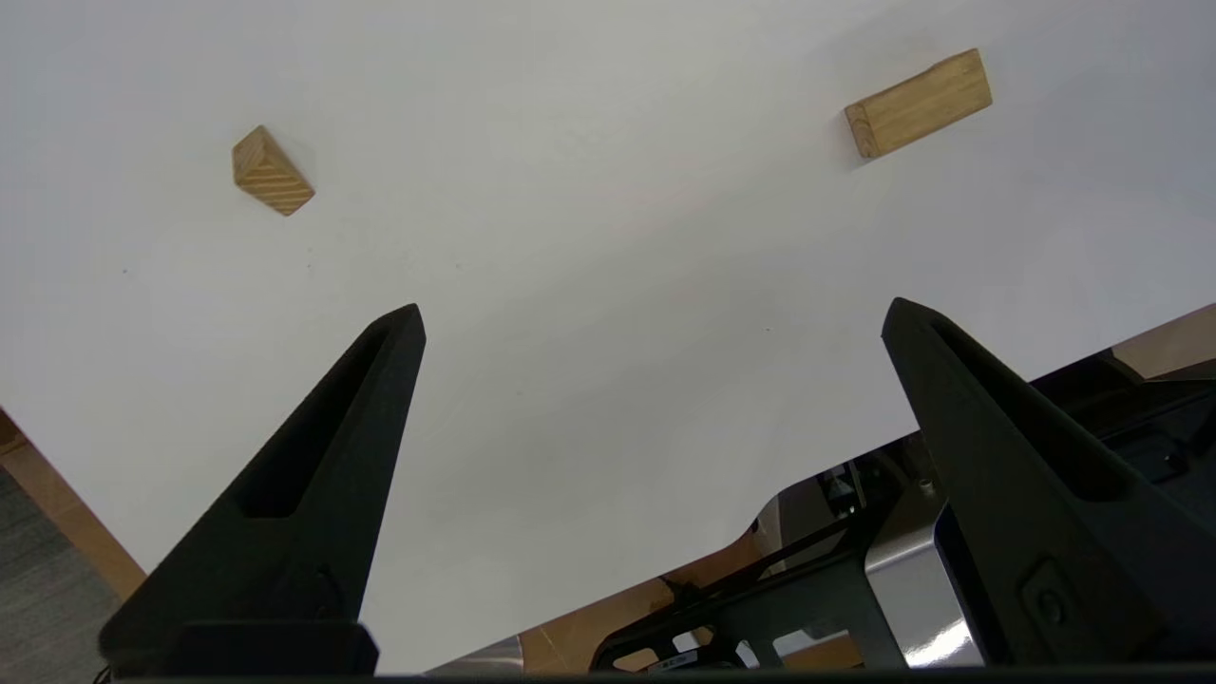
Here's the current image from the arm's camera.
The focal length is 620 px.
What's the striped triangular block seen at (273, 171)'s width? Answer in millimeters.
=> The striped triangular block seen at (273, 171): about 32 millimeters.
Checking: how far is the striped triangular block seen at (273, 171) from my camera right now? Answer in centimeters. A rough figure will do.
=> 34 centimeters, roughly.
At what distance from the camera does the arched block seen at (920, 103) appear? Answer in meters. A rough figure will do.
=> About 0.31 meters.
